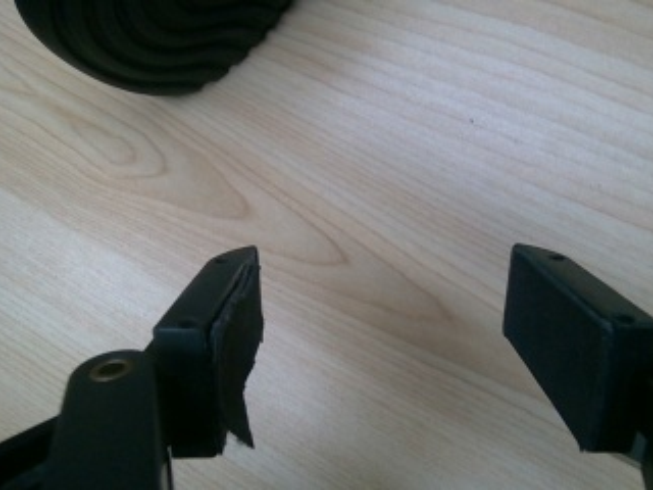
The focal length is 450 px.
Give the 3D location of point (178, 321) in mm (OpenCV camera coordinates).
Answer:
(-23, 12, 71)

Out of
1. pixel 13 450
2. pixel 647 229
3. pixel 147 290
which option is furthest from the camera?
pixel 147 290

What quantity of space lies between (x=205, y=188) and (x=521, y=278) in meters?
0.116

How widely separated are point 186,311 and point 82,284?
115 millimetres

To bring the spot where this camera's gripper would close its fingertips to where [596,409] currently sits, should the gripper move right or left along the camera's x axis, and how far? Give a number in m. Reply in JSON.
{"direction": "right", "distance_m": 0.030}

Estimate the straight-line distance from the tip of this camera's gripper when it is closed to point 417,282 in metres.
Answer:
0.042

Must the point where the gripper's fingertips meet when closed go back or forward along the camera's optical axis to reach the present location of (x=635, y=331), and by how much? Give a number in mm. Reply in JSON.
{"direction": "back", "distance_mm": 46}

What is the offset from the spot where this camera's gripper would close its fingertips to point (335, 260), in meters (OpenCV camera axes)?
(-0.011, -0.001, 0.043)

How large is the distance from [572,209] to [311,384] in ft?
0.349

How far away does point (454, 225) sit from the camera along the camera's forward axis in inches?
5.92

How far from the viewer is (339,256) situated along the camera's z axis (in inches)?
6.10

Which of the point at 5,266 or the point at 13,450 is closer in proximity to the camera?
the point at 13,450

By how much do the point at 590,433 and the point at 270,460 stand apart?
108 millimetres

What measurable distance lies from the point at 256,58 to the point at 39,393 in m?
0.146

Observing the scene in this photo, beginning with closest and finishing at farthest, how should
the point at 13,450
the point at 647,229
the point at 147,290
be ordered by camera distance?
1. the point at 13,450
2. the point at 647,229
3. the point at 147,290

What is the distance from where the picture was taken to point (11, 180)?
0.178 meters

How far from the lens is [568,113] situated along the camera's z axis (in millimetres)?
150

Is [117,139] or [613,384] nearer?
[613,384]

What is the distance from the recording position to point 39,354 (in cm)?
16.7

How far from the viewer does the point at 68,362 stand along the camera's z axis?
0.165 meters

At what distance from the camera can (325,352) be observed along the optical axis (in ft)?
0.496

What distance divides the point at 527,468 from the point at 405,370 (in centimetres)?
4.9

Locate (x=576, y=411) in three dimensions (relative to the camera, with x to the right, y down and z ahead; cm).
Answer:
(4.4, 2.9, 7.5)

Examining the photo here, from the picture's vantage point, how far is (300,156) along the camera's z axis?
0.531ft

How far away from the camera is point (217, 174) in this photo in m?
0.166

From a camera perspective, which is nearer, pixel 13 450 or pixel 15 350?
pixel 13 450

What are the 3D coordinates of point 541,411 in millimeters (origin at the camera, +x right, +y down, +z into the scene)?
(69, 53, 138)
